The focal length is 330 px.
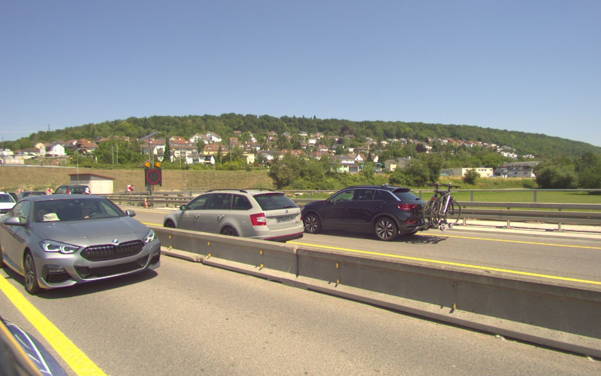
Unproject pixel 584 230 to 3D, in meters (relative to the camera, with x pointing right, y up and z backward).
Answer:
(8.31, -1.22, -9.75)

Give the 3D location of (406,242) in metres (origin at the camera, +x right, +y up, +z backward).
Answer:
(2.78, -1.39, -8.67)

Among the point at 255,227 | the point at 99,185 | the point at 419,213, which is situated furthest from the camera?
the point at 99,185

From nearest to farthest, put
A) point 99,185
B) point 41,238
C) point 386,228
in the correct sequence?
point 41,238 < point 386,228 < point 99,185

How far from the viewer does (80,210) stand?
7.67 meters

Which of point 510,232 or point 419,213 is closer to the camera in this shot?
point 419,213

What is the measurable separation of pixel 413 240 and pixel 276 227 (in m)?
3.93

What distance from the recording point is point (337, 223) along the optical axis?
33.1ft

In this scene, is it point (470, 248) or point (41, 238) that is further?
point (470, 248)

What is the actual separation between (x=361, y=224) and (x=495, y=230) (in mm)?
4542

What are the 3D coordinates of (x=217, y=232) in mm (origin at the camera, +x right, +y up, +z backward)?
(-1939, -1000, -7737)

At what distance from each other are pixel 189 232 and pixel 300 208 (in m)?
3.24

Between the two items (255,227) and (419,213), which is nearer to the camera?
(255,227)

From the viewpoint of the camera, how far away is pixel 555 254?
7081 millimetres

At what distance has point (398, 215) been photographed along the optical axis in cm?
883

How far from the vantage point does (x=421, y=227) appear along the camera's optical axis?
864 cm

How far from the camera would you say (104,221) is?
636 cm

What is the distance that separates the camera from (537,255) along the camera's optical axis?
693 centimetres

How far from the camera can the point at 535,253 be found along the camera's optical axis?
7278 mm

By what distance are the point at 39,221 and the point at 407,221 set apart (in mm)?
7966

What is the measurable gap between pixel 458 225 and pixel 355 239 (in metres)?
2.75

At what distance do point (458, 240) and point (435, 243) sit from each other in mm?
958

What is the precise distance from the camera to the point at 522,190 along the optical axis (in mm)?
11725
